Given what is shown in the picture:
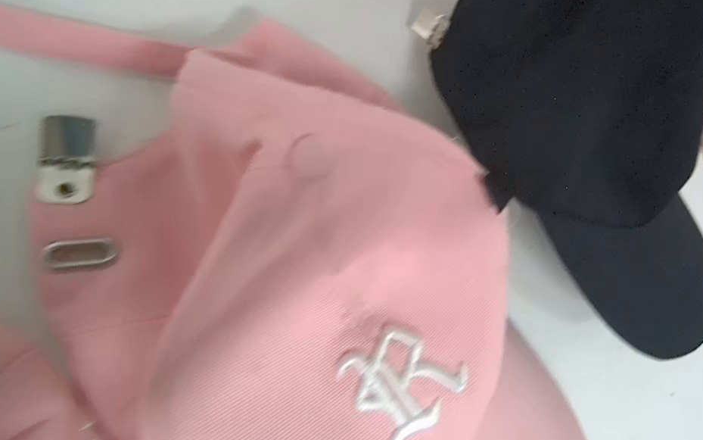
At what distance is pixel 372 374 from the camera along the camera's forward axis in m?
0.203

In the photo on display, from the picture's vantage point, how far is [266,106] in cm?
17.1

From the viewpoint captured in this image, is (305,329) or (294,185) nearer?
(294,185)

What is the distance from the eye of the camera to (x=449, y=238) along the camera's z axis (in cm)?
21.5

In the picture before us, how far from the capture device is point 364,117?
175 mm

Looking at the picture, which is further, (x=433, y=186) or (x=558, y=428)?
(x=558, y=428)

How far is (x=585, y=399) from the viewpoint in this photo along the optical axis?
0.939ft

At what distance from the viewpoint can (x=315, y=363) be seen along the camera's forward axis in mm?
205

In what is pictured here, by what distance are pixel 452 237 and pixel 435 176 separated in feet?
0.094

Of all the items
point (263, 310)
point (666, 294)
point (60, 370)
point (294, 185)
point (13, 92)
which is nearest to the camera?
point (294, 185)

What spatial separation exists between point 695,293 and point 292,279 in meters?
0.245

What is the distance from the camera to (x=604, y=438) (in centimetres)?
28.5

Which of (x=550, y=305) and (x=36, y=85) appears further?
(x=550, y=305)

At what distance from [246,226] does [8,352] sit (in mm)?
93

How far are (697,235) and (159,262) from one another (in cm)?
31.5

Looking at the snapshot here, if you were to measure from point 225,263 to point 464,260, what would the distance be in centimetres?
9.9

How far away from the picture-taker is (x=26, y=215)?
23.2 centimetres

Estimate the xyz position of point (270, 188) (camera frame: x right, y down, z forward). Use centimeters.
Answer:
(-2.3, -0.9, 16.3)

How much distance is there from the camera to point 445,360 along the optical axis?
0.682 feet

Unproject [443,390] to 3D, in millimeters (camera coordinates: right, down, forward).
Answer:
(38, 63, 203)

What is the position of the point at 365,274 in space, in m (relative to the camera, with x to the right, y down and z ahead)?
(0.008, 0.021, 0.217)

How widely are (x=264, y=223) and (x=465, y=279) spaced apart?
92 mm

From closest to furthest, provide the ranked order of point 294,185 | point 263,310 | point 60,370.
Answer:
point 294,185
point 263,310
point 60,370
